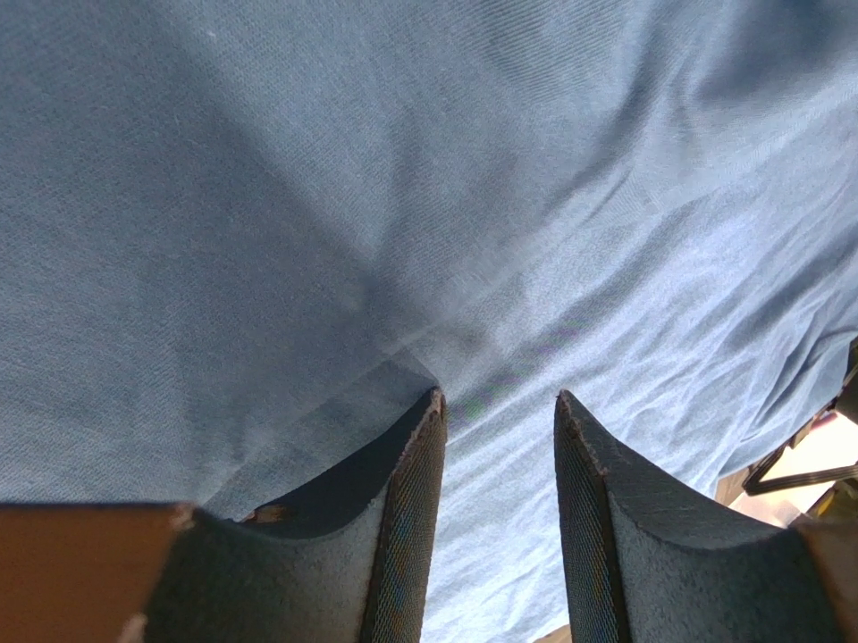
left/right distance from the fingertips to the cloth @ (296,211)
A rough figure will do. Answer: left by 0.03 m
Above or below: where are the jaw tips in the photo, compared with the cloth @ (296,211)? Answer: below
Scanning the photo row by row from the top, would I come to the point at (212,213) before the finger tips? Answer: yes
